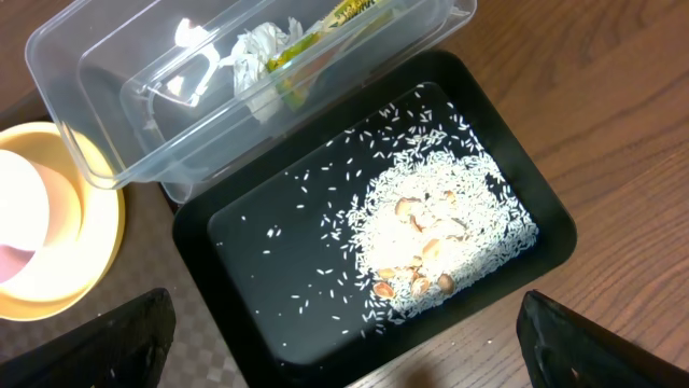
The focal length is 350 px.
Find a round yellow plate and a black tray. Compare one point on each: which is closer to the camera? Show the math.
Round yellow plate: pixel (29, 139), depth ≈ 35.1 cm
Black tray: pixel (248, 280), depth ≈ 31.3 cm
Comparison: 31.3 < 35.1
Closer: black tray
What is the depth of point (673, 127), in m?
0.28
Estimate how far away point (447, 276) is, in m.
0.29
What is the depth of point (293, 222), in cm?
31.2
